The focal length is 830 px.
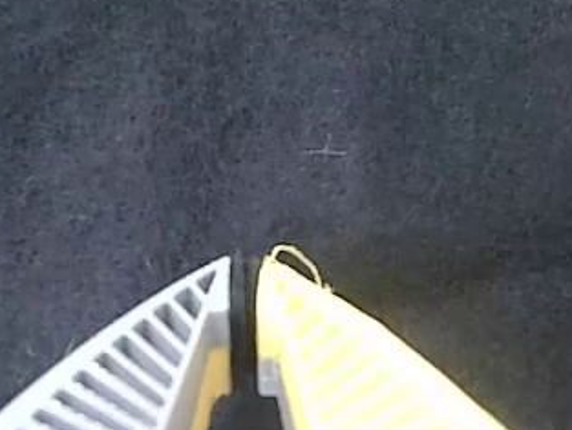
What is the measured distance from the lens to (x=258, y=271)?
13.2 cm

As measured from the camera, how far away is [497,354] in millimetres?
133

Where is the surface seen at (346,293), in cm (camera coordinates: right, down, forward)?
(1.0, 1.2, 13.4)

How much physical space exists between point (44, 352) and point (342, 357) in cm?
5.3

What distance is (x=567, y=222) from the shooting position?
0.14 metres

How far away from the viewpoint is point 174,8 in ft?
0.44

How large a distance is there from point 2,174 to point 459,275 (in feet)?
0.25

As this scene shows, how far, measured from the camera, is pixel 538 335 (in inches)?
5.29

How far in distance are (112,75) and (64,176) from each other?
0.059 ft

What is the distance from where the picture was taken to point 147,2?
13.5cm

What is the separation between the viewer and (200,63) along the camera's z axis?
13.5 centimetres

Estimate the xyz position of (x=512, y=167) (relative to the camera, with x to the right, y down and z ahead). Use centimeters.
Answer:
(3.7, -0.8, 13.5)

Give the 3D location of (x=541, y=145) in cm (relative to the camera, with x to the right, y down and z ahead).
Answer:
(4.2, -1.1, 13.6)

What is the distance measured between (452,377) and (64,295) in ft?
0.20

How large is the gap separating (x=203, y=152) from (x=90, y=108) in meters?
0.02

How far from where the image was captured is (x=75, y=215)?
0.13 meters

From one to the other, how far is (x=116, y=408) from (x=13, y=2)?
0.07 metres

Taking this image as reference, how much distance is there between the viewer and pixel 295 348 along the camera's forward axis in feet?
0.35
